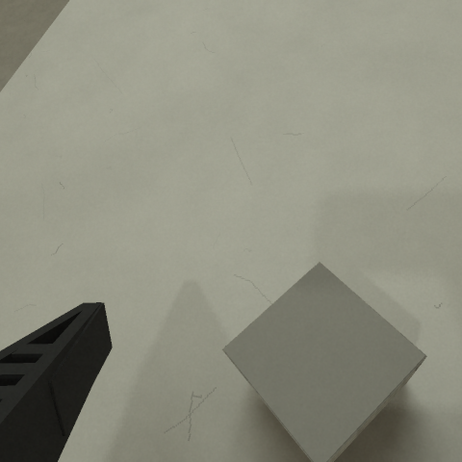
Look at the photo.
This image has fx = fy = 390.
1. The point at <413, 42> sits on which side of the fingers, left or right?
Right
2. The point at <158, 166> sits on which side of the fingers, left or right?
Left
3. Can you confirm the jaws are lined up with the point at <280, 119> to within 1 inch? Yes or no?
No
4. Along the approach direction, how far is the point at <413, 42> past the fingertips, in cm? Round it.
14 centimetres
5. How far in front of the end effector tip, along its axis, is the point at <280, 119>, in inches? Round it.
4 inches
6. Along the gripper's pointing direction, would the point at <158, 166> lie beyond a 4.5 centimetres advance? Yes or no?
Yes
